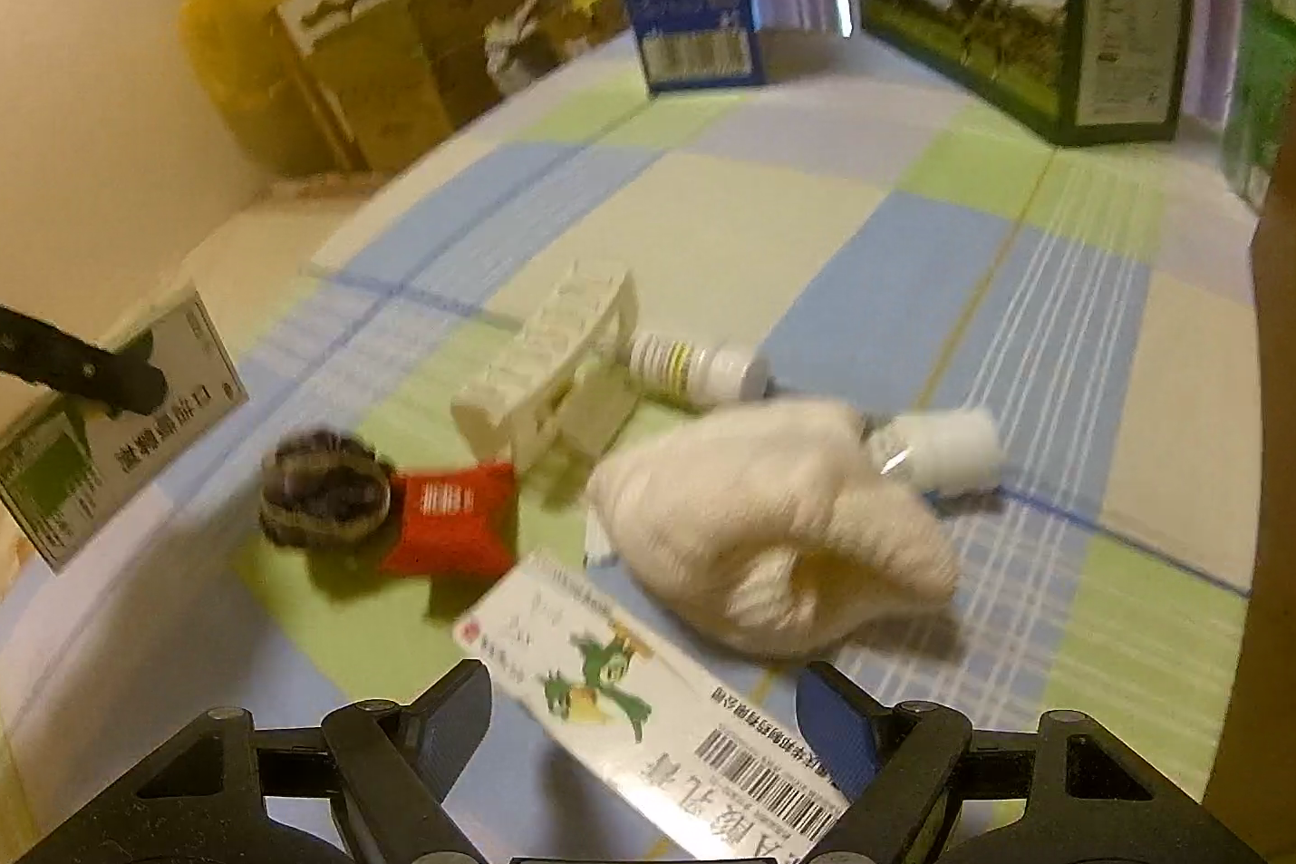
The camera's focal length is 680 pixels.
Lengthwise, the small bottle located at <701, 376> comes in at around 5.4cm.
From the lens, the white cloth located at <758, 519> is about 15.5cm away.
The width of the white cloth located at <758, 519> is 6.9cm.
